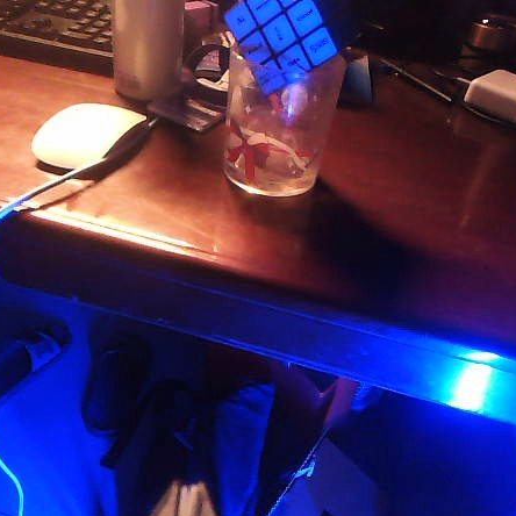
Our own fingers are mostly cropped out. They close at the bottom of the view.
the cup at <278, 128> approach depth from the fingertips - 300 millimetres
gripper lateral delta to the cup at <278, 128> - 32 millimetres right
